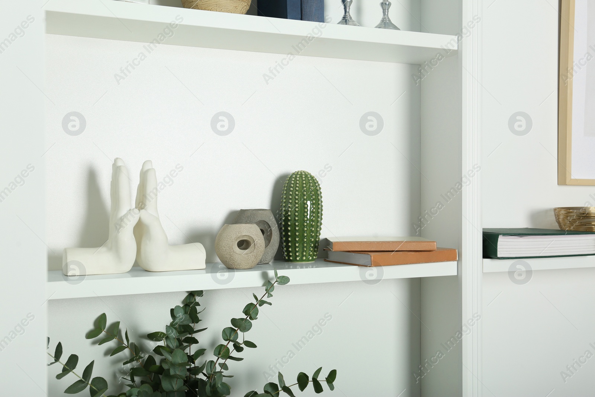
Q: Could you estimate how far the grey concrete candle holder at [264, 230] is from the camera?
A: Approx. 115.2 cm
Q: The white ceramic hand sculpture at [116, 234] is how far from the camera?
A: Approx. 102.0 cm
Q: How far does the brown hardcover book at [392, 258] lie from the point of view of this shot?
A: Approx. 111.5 cm
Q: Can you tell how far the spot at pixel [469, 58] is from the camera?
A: Approx. 115.9 cm
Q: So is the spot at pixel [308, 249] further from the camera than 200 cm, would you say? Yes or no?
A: No
